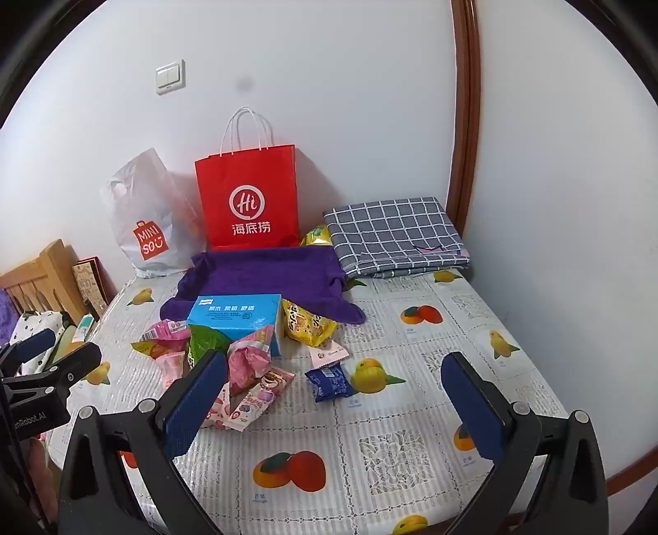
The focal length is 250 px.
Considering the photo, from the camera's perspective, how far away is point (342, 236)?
59.9 cm

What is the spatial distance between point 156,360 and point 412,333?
0.42 meters

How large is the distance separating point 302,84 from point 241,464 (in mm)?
741

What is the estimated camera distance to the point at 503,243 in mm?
542

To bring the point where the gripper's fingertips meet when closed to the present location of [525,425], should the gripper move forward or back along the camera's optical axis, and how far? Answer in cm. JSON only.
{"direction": "back", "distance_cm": 7.9}

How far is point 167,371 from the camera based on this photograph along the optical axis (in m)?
0.30

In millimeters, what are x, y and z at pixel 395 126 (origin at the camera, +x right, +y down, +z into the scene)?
(164, -410, 571)

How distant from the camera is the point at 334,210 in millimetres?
649

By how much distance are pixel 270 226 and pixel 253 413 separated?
0.43 metres

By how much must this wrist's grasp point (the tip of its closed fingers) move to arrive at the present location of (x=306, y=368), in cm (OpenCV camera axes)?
(-4.2, 9.2, 22.6)

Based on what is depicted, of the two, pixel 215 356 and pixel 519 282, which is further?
pixel 519 282

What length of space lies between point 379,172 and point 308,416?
0.61 meters

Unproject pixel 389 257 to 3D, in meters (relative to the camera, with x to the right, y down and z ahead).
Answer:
(0.124, -0.052, 0.561)

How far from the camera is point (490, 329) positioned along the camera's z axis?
0.40 meters

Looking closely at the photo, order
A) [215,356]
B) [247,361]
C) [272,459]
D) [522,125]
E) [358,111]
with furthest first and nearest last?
[358,111] → [522,125] → [247,361] → [272,459] → [215,356]

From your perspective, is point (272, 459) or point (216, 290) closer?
point (272, 459)

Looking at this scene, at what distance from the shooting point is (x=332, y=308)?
0.43 metres

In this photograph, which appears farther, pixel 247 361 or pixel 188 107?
pixel 188 107

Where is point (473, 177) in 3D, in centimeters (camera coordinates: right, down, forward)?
(40.3, -29.6, 61.1)

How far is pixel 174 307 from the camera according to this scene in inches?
16.45

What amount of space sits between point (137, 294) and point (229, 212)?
31.8cm

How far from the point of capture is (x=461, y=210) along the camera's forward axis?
686 mm

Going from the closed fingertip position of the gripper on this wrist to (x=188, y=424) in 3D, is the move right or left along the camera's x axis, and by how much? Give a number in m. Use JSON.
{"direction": "left", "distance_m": 0.052}

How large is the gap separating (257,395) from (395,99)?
712mm

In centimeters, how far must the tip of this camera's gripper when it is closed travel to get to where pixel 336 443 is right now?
20.2

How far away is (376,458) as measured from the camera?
0.24 m

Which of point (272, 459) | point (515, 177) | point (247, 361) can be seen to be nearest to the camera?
point (272, 459)
